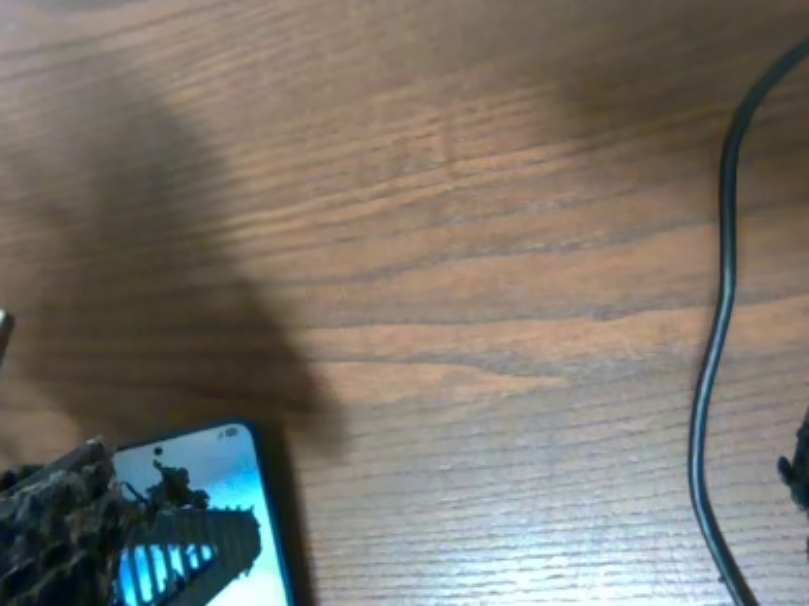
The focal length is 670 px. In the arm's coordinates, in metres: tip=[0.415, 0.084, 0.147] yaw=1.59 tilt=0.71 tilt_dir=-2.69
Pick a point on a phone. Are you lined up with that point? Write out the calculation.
Phone: pixel (228, 569)
Going straight down, the gripper lands at: (583, 424)
Error right in the image: about -0.105 m
Error up in the image: about -0.044 m
Image right, in the arm's axes = (cos(yaw), sin(yaw)) = (cos(1.59), sin(1.59)) = (-0.019, 1.000)
Image up, in the arm's axes = (-sin(yaw), cos(yaw)) = (-1.000, -0.019)
Move = error right * image right + error up * image up = -0.105 * (-0.019, 1.000) + (-0.044) * (-1.000, -0.019) = (0.046, -0.104) m
Goal = tip + move = (0.415, 0.084) + (0.046, -0.104) = (0.461, -0.020) m
Length of the move = sqrt(0.046^2 + (-0.104)^2) = 0.114 m
Lined up (within 0.02 m)? 0.114 >= 0.02, so no
